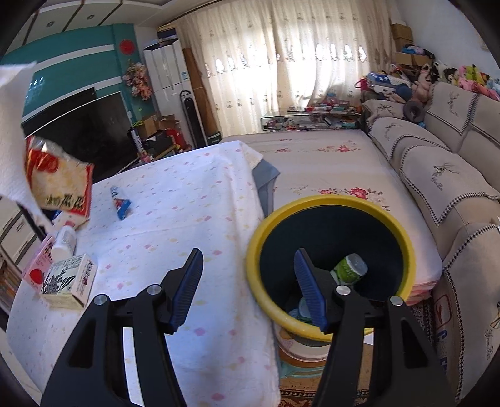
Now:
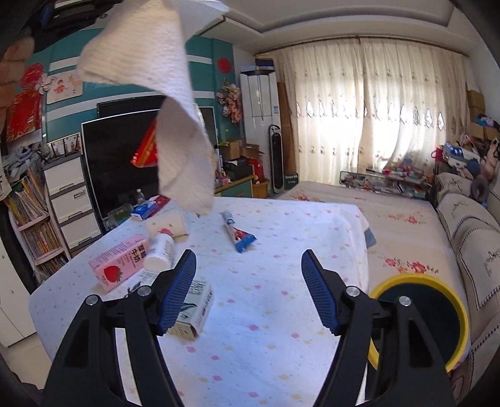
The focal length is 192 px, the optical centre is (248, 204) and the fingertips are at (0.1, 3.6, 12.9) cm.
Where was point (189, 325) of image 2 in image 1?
[71, 294]
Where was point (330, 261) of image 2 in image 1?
[197, 203]
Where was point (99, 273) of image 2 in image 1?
[28, 279]
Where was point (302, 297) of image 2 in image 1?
[161, 246]
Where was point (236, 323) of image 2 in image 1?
[109, 285]
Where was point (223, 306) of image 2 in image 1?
[103, 272]
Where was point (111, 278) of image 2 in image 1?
[38, 280]
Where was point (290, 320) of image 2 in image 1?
[148, 271]
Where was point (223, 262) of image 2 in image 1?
[108, 234]
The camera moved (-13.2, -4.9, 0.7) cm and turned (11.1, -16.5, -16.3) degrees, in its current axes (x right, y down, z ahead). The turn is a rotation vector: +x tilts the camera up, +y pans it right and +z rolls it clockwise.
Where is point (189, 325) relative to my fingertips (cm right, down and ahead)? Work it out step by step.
Same point in image 1: (71, 294)
Lens distortion: too large to triangulate
Depth ≈ 17.1 cm
Right of the camera ≈ -6.3 cm
Down from the camera ≈ 13.0 cm
Offset = (right, down, depth) - fingertips = (-6.3, 13.0, 17.1) - (0.1, 3.6, 12.9) = (-6.4, 9.4, 4.2) cm
Between the fingers? no
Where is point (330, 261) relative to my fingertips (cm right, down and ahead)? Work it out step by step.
Same point in image 1: (197, 203)
Lens distortion: too large to triangulate
Depth ≈ 28.2 cm
Right of the camera ≈ 13.3 cm
Down from the camera ≈ 9.3 cm
Offset = (right, down, depth) - fingertips = (13.3, 9.3, 28.2) - (0.1, 3.6, 12.9) = (13.2, 5.7, 15.3) cm
Between the fingers? no
